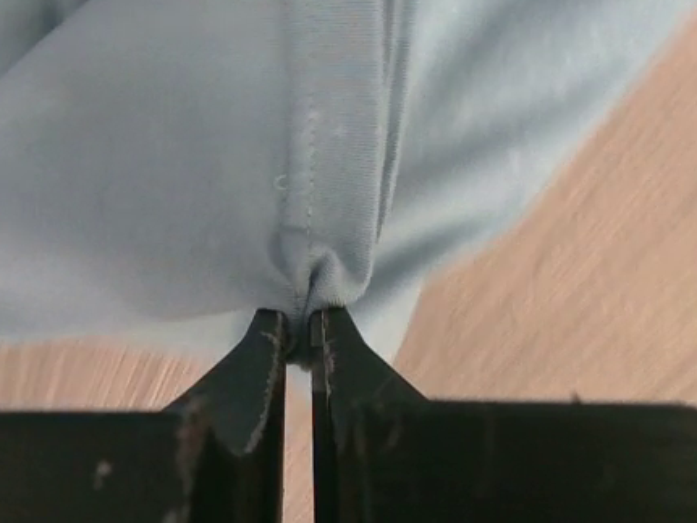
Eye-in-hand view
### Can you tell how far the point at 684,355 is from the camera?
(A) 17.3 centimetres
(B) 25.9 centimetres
B

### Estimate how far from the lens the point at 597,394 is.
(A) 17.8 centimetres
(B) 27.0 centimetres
B

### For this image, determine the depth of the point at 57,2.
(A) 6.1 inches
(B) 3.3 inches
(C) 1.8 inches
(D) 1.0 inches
A

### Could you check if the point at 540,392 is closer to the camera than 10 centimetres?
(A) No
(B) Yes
A

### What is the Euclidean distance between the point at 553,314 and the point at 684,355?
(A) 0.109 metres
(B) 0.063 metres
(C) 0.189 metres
B

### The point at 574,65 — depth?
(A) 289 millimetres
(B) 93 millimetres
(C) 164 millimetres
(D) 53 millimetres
C

